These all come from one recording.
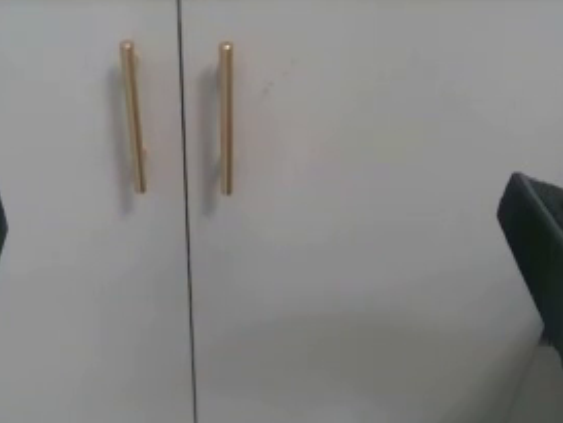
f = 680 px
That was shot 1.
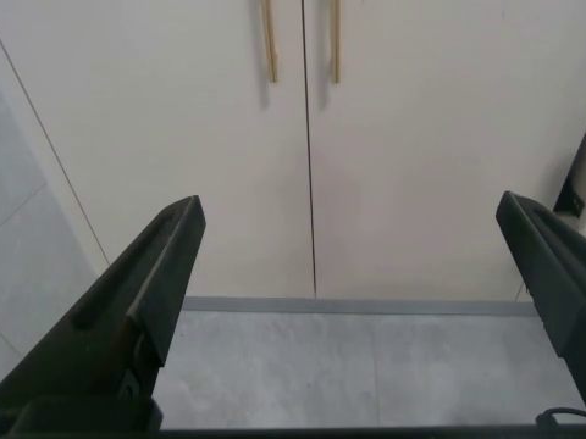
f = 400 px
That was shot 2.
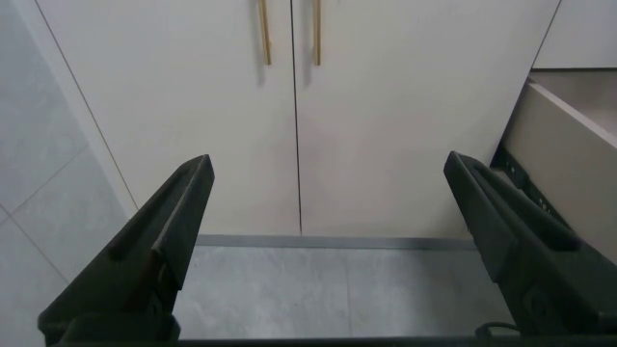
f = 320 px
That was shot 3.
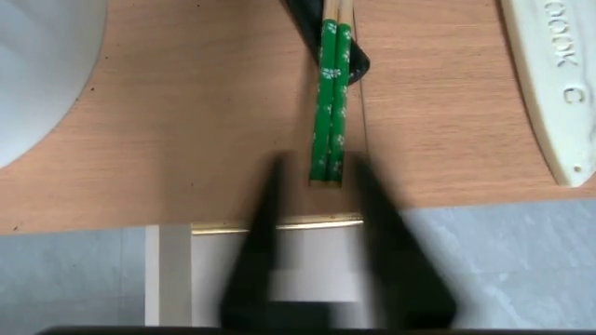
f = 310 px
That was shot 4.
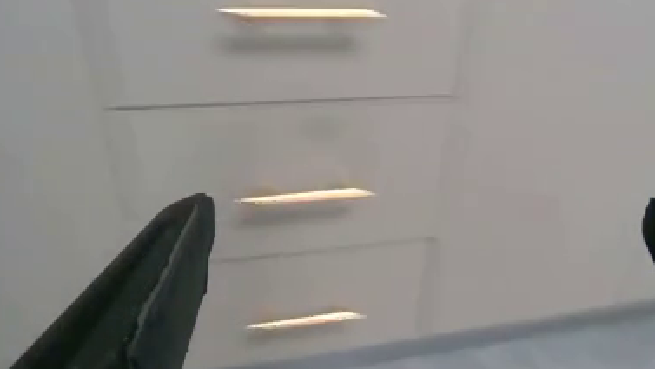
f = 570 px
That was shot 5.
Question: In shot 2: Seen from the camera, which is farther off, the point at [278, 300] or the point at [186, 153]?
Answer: the point at [278, 300]

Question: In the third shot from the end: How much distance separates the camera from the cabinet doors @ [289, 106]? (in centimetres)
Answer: 58.6 cm

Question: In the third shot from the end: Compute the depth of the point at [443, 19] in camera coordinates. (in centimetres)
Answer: 48.3 cm

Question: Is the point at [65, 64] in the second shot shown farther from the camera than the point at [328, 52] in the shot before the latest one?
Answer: yes

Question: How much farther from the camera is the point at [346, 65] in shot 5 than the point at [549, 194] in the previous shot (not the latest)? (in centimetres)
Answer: 51.1 cm

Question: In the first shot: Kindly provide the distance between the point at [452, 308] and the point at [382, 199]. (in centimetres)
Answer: 18.1 cm

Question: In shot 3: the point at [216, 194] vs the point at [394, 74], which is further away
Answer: the point at [216, 194]

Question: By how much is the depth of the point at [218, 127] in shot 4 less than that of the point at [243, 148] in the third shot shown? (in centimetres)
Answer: 48.9 cm

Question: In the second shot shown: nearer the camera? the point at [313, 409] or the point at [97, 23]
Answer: the point at [97, 23]

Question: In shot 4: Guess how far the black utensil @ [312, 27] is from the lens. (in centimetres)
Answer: 16.1 cm

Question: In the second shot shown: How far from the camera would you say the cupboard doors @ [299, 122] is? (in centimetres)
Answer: 58.0 cm

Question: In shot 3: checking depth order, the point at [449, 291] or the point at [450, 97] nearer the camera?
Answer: the point at [450, 97]

